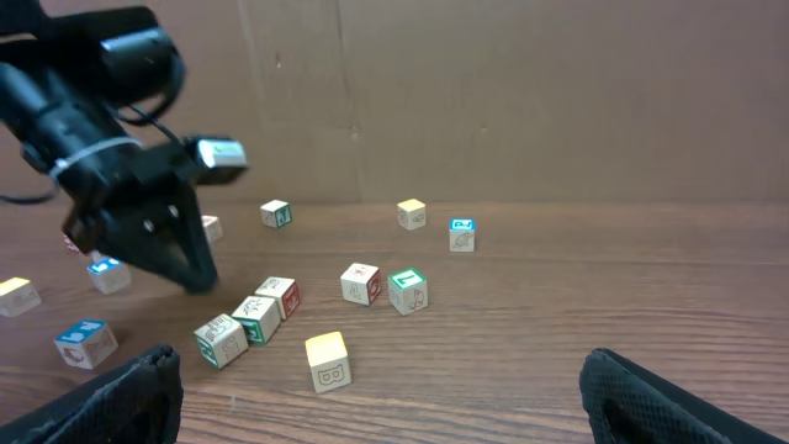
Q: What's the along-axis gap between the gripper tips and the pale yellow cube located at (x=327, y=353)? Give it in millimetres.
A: about 168 mm
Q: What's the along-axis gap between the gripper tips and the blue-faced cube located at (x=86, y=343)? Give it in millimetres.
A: about 200 mm
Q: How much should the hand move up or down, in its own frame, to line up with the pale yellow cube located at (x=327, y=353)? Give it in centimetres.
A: 15.2 cm down
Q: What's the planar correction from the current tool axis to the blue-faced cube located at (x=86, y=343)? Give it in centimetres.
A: 27.1 cm to the left / 17.4 cm down
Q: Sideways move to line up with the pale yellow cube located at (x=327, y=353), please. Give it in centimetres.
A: 5.1 cm to the left
